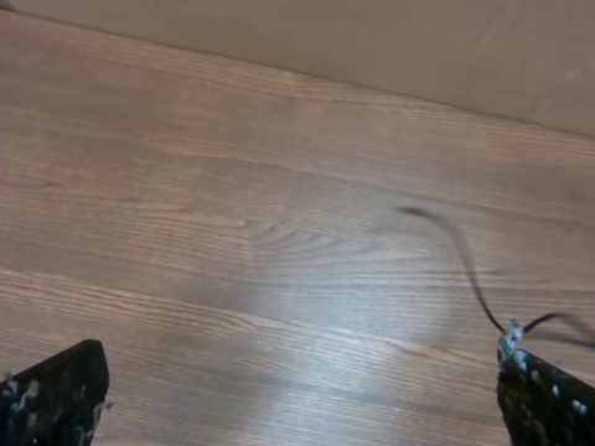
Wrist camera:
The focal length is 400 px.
If I'm looking through this camera, how far away is point x=70, y=299?
=> 50.7 cm from the camera.
How far back from the lens is point x=536, y=186?
=> Its depth is about 61.0 cm.
Along the viewing direction, how far away is point x=169, y=104?
=> 60.0 cm or so.
What's the camera depth reading for point x=366, y=377?
=> Estimated at 50.5 cm.
